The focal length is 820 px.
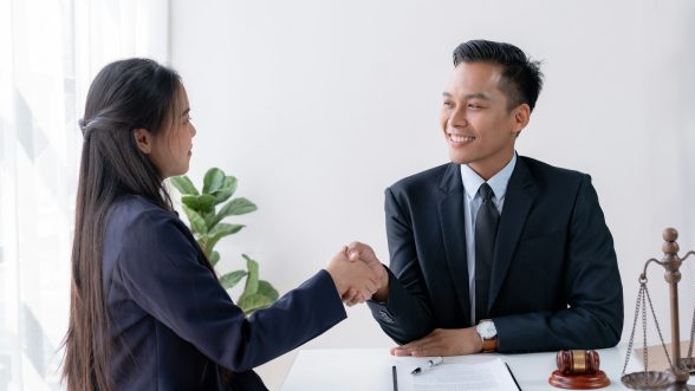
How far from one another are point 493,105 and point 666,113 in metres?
1.75

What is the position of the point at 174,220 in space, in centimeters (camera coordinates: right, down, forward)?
(-34, 5, 159)

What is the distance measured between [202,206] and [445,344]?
1.82 m

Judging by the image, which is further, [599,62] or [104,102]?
[599,62]

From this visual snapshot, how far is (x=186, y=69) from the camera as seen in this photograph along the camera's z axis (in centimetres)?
383

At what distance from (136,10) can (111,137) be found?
2.13 metres

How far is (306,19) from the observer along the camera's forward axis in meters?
3.79

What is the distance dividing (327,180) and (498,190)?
1681mm

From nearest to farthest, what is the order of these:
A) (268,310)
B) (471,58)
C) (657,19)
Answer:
(268,310) < (471,58) < (657,19)

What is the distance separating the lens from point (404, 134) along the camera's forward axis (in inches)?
149

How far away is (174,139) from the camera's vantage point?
5.68ft

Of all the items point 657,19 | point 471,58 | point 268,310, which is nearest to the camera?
point 268,310

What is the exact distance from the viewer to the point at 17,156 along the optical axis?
242 centimetres

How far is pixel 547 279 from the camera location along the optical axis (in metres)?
2.15

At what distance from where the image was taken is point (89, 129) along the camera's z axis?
1.66 metres

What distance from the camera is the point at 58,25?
2738mm

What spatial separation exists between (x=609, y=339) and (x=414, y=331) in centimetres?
48

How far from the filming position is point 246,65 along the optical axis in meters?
3.82

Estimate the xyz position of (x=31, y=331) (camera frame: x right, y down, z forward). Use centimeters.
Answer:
(-97, 42, 251)

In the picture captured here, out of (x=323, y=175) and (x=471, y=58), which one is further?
(x=323, y=175)

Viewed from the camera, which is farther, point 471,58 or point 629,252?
point 629,252

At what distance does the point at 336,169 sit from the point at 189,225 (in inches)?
28.6

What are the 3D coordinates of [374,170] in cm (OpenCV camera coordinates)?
(12, -12, 382)
